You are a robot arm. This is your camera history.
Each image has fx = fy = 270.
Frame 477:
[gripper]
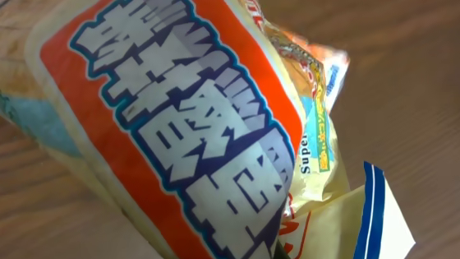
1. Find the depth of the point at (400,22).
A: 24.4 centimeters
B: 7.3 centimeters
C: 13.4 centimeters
A
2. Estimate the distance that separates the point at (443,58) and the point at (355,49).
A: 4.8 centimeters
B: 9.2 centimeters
B
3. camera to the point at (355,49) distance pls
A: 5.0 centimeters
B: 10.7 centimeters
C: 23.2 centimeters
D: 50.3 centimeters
C
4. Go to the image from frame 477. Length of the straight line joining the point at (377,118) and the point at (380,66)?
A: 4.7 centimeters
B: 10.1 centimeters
A
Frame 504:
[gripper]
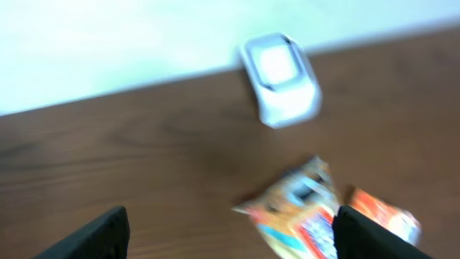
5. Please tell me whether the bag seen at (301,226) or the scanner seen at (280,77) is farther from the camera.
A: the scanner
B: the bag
A
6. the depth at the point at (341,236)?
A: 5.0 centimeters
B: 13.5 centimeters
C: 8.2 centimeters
C
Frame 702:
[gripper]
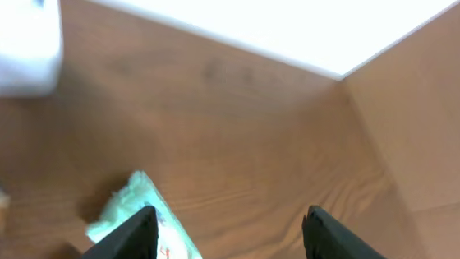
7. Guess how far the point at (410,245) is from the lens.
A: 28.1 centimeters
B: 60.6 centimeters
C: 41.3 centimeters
B
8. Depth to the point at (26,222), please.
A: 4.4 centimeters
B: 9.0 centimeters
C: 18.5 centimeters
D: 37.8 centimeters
C
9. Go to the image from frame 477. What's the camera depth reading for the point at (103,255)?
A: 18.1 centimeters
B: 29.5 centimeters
A
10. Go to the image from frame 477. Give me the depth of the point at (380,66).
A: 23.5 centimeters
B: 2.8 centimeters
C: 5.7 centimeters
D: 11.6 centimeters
A
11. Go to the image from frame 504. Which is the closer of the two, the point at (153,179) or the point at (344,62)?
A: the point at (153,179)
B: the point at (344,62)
A
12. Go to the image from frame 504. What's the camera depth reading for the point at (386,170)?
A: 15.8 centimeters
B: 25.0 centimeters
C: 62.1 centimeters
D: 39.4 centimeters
D
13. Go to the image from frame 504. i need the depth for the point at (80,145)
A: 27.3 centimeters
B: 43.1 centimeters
B
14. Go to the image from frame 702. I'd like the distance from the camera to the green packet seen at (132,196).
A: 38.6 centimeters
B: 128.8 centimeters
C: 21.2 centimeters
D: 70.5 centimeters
C
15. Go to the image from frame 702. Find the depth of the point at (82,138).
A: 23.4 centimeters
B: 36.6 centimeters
A
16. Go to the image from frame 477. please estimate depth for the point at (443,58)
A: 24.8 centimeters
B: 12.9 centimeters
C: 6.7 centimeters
A
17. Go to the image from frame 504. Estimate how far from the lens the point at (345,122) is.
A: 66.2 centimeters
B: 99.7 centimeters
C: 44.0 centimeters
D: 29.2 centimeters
C
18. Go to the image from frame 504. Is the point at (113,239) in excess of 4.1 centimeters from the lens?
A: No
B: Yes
B
